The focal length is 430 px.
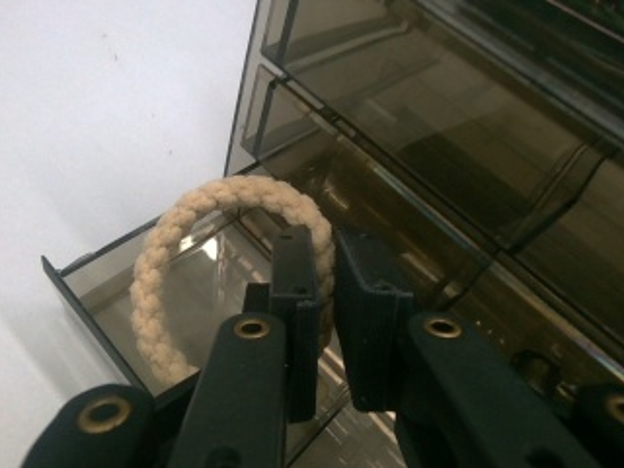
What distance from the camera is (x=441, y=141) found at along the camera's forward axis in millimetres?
91

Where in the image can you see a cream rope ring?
[184,242]

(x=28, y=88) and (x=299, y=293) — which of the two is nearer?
(x=299, y=293)

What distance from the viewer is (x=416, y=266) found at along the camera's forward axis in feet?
0.355

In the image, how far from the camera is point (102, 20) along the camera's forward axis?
0.215m

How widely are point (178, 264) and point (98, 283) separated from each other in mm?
27

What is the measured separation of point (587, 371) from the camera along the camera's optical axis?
3.66 inches

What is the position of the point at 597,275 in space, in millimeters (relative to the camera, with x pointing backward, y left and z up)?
(-83, -53, -8)

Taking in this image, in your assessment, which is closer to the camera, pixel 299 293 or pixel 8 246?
pixel 299 293

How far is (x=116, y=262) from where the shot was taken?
0.394ft

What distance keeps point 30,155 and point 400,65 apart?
0.464ft

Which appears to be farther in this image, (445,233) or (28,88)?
(28,88)

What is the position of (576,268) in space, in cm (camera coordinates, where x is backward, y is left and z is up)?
(-8.5, -5.0, -0.7)

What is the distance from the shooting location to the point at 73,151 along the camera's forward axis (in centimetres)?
16.0

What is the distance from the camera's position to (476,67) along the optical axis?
0.080 metres

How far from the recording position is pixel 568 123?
0.075 m

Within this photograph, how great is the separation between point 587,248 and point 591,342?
21 mm

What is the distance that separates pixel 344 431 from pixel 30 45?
8.42 inches
